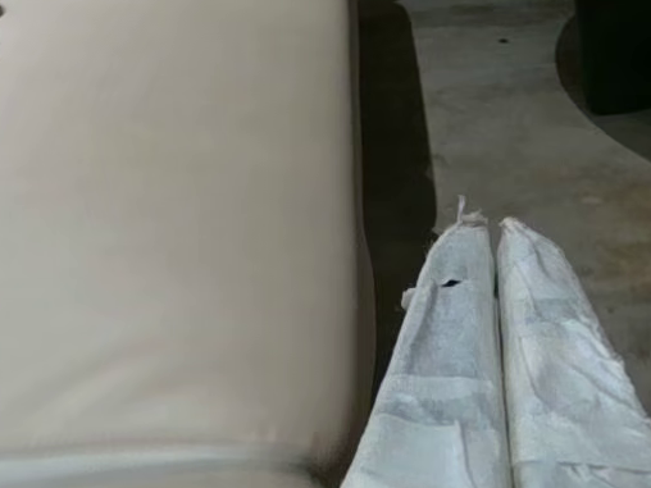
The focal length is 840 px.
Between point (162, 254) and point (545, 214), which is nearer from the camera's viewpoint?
point (162, 254)

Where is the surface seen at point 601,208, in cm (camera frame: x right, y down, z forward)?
(43.0, -5.5, 126.0)

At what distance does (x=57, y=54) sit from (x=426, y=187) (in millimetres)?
694

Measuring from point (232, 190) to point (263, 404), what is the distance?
203 millimetres

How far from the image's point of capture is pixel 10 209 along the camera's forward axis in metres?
0.601

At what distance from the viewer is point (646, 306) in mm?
1074

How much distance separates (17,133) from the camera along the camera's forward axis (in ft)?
2.245

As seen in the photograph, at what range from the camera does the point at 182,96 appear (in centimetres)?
71.5

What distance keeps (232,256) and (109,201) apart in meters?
0.114

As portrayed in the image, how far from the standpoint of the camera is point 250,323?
49.1 centimetres

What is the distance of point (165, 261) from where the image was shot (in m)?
0.540

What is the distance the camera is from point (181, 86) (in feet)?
2.390

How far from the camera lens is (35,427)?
446 mm

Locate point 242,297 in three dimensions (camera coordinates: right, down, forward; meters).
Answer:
(-0.049, 0.034, 0.508)

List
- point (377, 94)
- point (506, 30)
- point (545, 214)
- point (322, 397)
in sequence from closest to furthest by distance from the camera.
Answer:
point (322, 397), point (545, 214), point (377, 94), point (506, 30)

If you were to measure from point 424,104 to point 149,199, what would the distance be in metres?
1.049

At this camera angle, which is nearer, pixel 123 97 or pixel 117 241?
pixel 117 241

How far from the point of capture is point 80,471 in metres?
0.422

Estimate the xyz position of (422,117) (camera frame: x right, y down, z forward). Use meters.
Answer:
(0.180, -0.232, 1.538)

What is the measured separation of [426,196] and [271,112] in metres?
0.682

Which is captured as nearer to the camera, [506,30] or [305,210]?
[305,210]

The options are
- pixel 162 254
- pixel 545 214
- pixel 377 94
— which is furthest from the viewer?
pixel 377 94

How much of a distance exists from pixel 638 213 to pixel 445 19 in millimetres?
809
